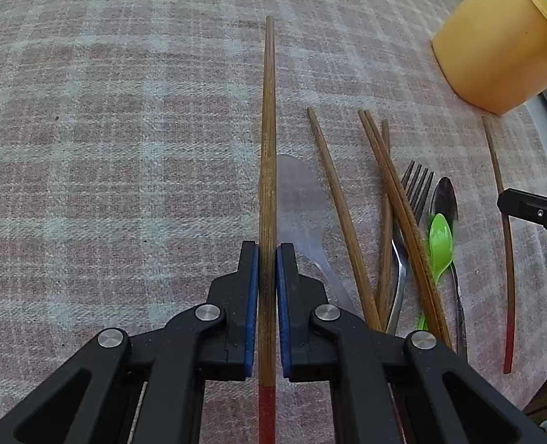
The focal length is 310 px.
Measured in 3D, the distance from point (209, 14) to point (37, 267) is 0.19 meters.
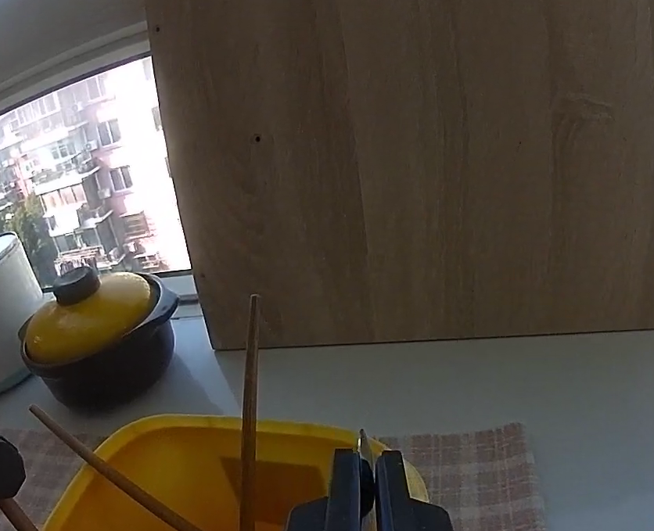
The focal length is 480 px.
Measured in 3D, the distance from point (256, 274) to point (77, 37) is 0.33 meters.
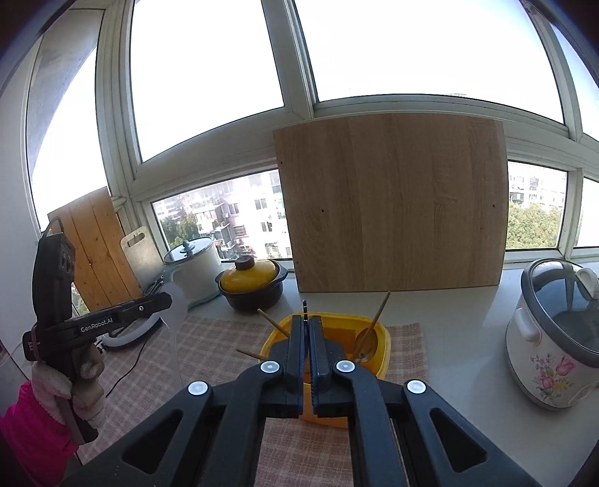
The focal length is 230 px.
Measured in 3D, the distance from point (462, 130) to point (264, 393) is 0.56 meters.
